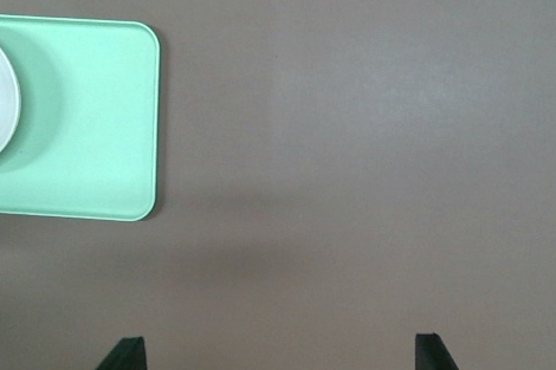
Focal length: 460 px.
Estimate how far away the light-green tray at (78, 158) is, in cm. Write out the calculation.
True span ≈ 26.7 cm
Edges: (37, 214), (47, 18)
Span in the image = sqrt((47 - 37)^2 + (214 - 18)^2) = 196 px
Depth = focal length * true span / span in the image = 460 * 26.7 / 196 = 62.7 cm
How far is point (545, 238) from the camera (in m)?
0.617
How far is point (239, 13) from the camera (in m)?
0.601
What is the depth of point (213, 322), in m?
0.640
